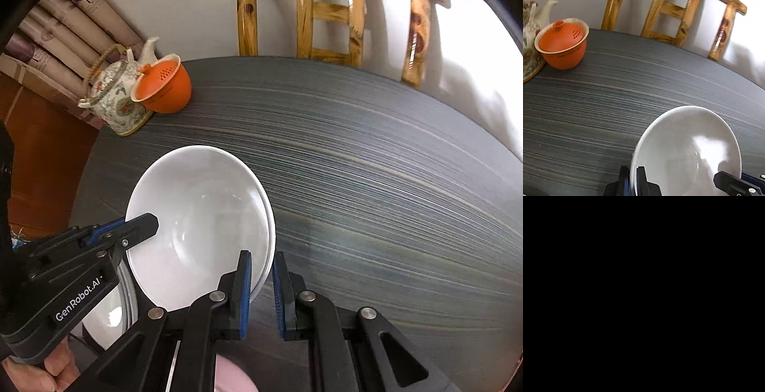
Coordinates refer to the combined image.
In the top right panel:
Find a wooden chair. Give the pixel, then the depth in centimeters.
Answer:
[674,13], 38.5 centimeters

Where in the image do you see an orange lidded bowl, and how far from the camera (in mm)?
[563,45], 190 mm

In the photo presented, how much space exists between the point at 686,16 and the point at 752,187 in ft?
1.40

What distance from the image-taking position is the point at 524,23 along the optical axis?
0.17 m

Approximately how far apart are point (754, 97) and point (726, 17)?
0.24 meters

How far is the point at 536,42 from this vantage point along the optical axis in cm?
18.3

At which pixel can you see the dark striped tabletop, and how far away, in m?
(585, 112), 0.221 m

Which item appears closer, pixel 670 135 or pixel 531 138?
pixel 670 135

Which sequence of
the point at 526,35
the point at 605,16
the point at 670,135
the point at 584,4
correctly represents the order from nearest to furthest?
the point at 670,135, the point at 526,35, the point at 605,16, the point at 584,4

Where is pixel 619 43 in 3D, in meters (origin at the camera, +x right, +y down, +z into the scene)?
(-0.049, -0.118, 0.307)

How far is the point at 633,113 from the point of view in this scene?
0.785 ft

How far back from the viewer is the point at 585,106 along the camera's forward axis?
22.5 cm

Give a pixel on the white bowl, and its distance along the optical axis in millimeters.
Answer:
(687, 157), 150 millimeters

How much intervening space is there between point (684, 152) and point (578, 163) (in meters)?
0.14

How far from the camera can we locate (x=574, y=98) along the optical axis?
22.8cm

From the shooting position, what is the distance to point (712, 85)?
319 millimetres

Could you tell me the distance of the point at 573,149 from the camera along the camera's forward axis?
0.19 metres

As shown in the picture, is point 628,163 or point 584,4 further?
point 584,4

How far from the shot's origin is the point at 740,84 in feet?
1.18

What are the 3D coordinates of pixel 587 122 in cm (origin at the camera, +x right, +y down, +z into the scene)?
(-8.4, 3.5, 21.4)

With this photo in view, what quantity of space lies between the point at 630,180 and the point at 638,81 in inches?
7.89
